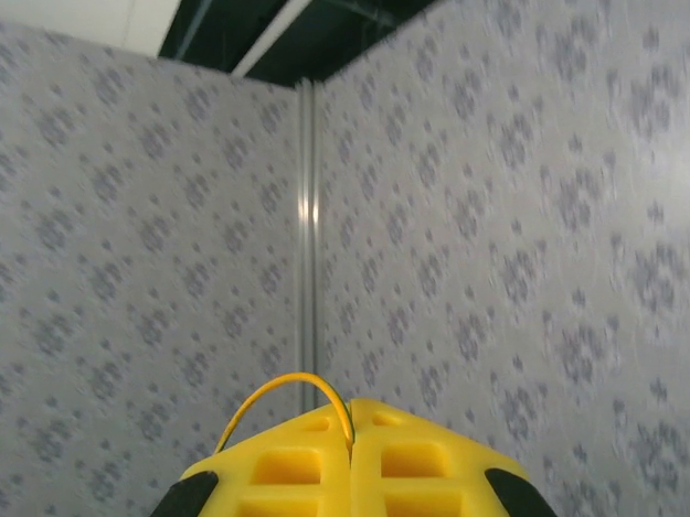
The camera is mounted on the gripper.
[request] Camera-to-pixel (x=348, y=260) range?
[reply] I'd estimate 64.1 cm.
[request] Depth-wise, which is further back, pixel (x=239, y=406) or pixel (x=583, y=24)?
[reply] The more distant is pixel (x=239, y=406).
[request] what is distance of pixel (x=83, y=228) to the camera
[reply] 54.5 cm, roughly.
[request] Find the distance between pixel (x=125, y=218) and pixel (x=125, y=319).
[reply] Straight line: 13.4 cm.
